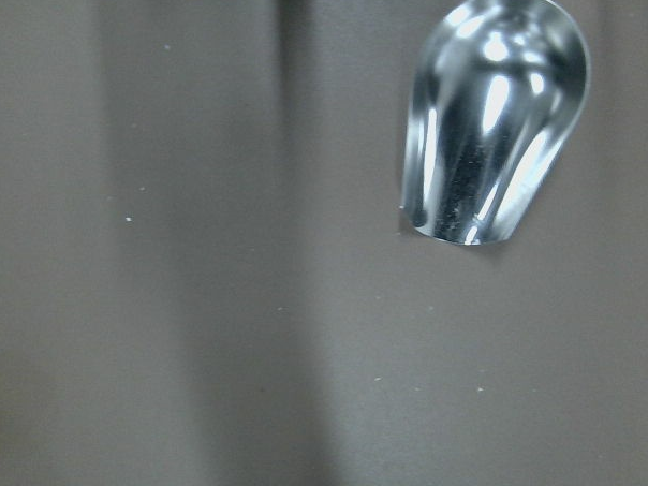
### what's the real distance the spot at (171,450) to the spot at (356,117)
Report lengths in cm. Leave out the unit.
26.2

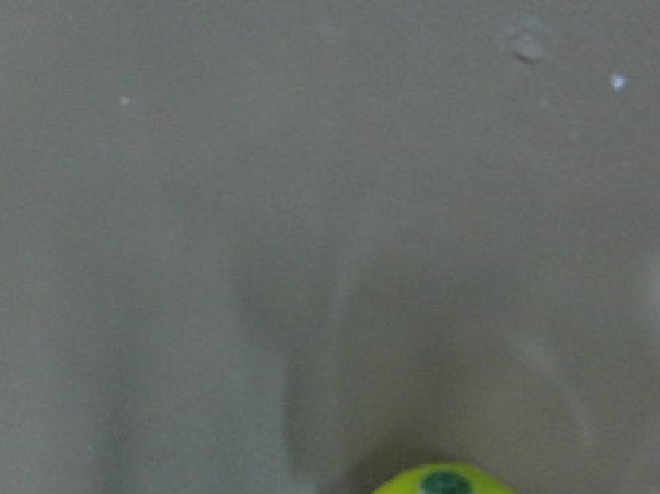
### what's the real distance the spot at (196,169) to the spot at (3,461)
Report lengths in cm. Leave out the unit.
9.1

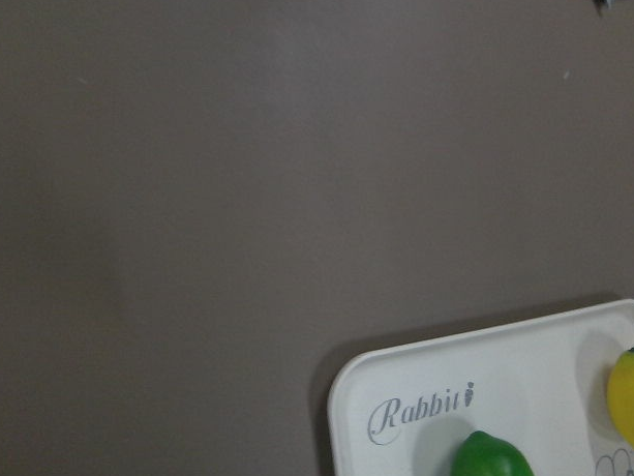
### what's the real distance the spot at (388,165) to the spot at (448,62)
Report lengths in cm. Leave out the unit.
9.6

